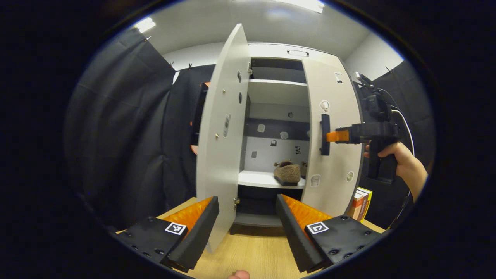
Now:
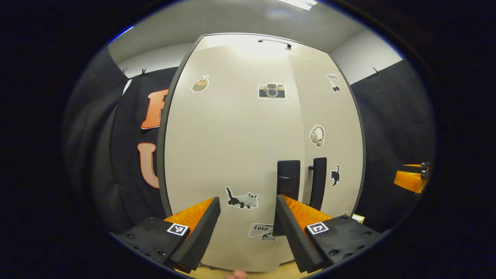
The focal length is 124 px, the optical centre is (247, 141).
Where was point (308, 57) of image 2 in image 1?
[321, 61]
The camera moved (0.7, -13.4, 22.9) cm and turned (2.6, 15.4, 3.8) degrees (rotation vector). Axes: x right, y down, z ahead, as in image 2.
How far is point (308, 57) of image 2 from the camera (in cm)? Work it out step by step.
Same point in image 1: (321, 61)
Lens distortion: too large to triangulate
Depth ~ 32.0 cm
